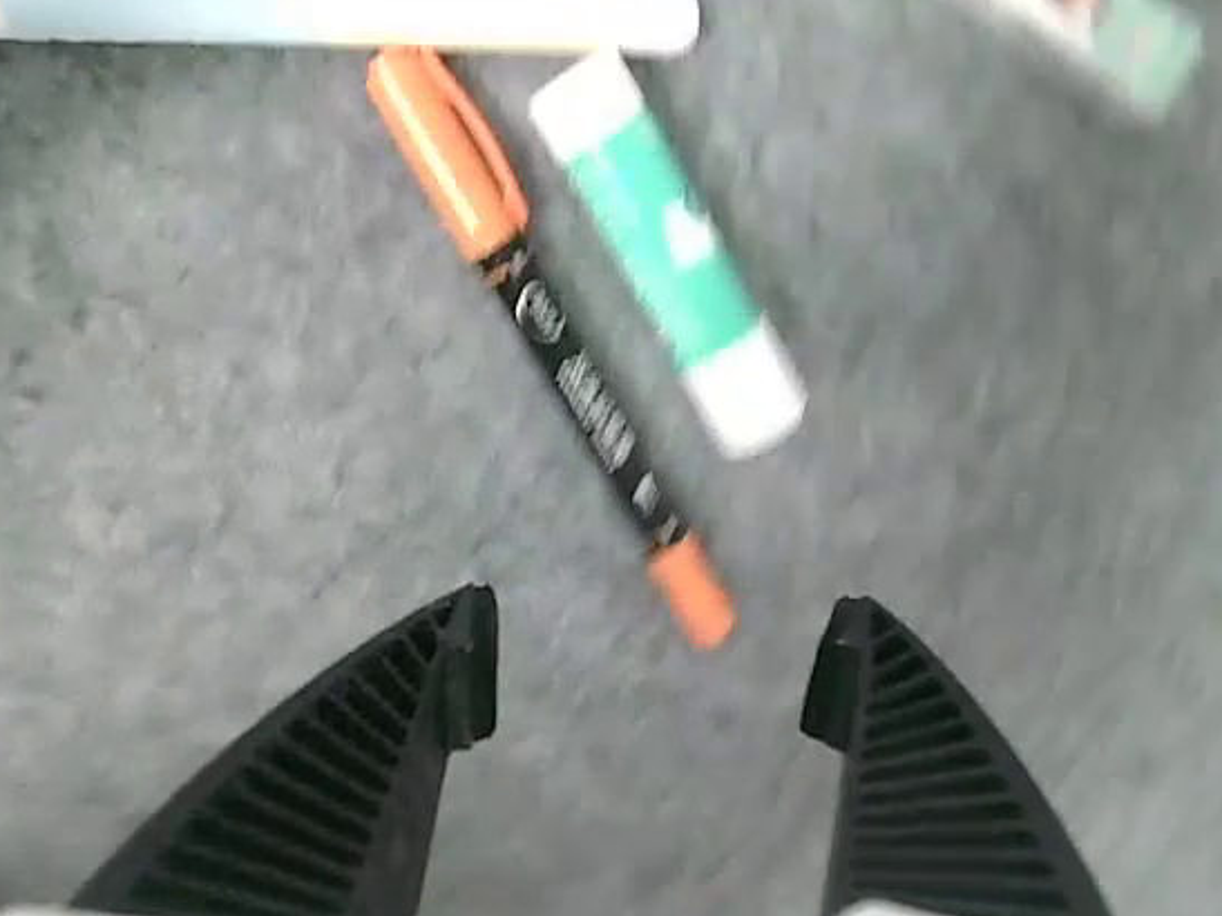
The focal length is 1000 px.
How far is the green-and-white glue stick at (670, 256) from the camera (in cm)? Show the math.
Physical size ~ 2.1 cm
Edges: (626, 282), (715, 231)
Apparent size = sqrt((715 - 626)**2 + (282 - 231)**2) = 103 px
Distance from the camera = focal length * physical size / apparent size = 1000 * 2.1 / 103 = 20.4 cm
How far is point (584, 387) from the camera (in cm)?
21.8
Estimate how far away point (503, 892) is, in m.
0.248
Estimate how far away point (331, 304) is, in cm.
21.4
